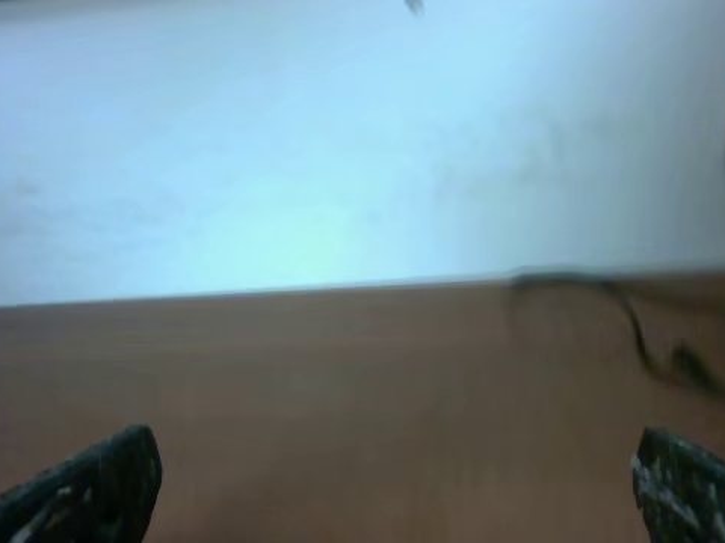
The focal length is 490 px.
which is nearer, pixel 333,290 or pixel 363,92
Pixel 363,92
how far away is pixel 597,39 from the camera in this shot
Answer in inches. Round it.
20 inches
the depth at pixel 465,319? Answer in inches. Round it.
22 inches
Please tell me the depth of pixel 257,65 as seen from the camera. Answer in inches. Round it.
22 inches
